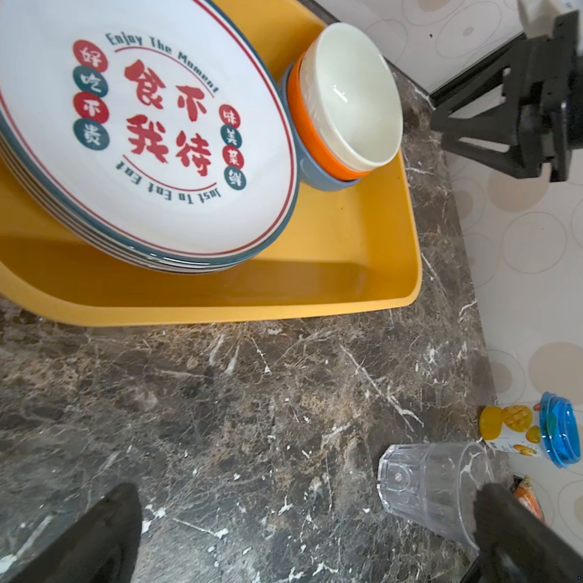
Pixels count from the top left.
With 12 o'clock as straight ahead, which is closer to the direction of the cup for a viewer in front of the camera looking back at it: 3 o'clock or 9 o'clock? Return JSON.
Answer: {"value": "9 o'clock"}
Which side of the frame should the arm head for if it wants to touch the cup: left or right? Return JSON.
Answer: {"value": "right"}
